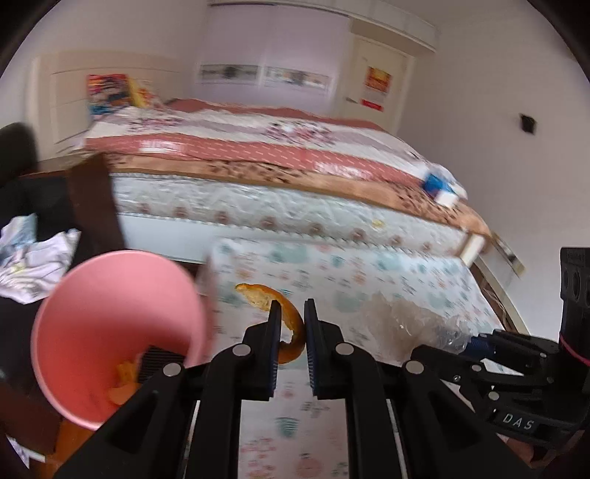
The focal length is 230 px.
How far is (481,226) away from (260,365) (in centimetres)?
105.2

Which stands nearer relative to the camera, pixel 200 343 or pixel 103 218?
pixel 200 343

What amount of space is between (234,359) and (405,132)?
3.685m

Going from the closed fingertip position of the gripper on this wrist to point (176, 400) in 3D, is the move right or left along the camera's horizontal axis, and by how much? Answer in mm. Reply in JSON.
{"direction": "left", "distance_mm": 37}

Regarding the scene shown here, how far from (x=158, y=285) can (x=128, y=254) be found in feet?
0.195

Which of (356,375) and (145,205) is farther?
(145,205)

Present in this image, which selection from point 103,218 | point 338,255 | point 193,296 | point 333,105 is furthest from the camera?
point 333,105

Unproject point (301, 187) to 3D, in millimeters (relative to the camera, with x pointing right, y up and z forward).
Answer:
(23, 185, 654)

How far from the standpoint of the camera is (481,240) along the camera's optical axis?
75.5 cm

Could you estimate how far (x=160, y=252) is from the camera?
794 millimetres

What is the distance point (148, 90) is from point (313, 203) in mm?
1554

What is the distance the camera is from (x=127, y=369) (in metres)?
0.269

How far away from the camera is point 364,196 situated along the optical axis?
0.676 m

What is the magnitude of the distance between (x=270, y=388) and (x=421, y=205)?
31.94 inches

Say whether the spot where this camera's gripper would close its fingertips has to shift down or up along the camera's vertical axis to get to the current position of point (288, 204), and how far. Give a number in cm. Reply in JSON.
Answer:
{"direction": "up", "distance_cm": 17.7}

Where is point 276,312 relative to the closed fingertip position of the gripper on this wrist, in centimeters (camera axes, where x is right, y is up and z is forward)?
(-0.8, 0.4, -2.2)

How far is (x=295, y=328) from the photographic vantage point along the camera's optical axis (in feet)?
0.376

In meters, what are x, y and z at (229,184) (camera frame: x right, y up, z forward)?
(-0.194, 0.201, 0.654)

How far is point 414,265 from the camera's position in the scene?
387mm

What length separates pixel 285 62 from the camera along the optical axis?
6.690 feet

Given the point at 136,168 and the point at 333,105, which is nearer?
the point at 136,168

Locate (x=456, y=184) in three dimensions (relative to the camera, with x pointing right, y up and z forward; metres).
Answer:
(0.744, 0.303, 0.810)

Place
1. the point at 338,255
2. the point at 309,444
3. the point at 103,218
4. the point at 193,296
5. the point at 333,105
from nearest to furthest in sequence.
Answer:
the point at 309,444, the point at 193,296, the point at 338,255, the point at 103,218, the point at 333,105

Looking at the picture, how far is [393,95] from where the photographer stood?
8.791 ft

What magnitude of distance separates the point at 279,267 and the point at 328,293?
3.12 inches

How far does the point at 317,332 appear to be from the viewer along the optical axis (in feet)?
0.293

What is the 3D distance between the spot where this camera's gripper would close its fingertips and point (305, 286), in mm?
180
